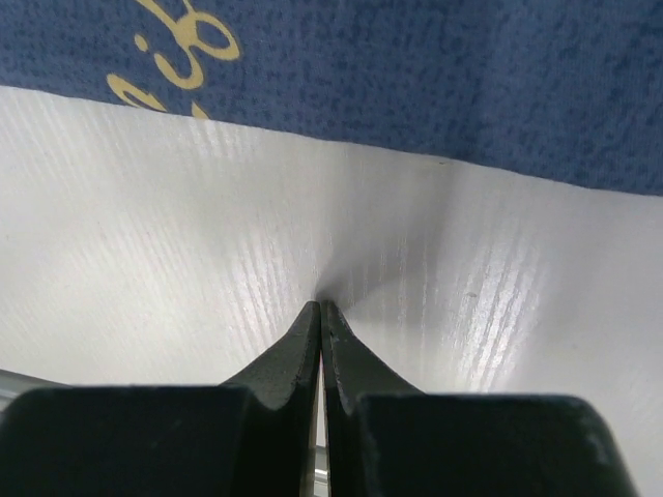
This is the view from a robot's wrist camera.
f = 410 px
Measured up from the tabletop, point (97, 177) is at 0 cm.
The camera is 9 cm above the tabletop.
